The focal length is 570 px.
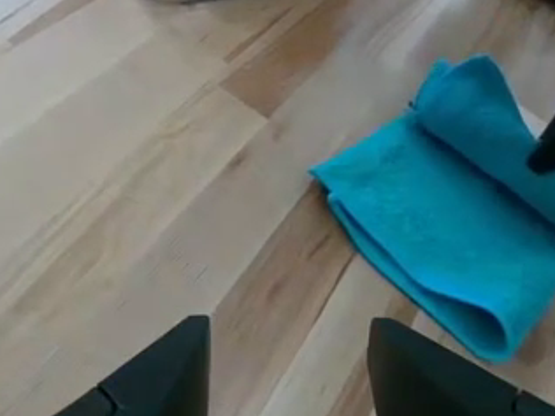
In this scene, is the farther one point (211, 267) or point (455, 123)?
point (455, 123)

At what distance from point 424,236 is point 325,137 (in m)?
0.09

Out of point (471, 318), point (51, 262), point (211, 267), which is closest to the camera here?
point (51, 262)

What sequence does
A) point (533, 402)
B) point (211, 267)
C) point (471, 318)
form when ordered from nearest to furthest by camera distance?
point (533, 402) → point (211, 267) → point (471, 318)

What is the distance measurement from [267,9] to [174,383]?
1.270 ft

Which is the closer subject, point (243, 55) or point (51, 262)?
point (51, 262)

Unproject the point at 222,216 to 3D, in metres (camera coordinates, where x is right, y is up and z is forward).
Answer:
(-0.030, -0.005, 0.303)

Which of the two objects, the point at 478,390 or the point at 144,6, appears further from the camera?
the point at 144,6

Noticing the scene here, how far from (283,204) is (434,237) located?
0.306ft

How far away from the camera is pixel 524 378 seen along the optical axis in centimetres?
31.0

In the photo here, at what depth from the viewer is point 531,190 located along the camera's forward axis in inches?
14.07

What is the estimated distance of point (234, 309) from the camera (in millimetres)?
273

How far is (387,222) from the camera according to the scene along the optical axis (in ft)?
1.10

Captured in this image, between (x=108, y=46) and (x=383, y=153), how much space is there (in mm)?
182

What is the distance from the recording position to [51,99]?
0.31 meters

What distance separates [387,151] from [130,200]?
0.552 feet

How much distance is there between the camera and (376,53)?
1.438ft

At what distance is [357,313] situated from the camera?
29.7 centimetres

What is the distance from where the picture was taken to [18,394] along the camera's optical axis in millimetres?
218

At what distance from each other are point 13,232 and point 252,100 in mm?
169

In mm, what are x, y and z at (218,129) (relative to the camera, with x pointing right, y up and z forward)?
(-35, 46, 339)

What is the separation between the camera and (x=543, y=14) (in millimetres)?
571

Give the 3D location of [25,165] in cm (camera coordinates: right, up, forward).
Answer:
(-12.6, 2.1, 27.9)
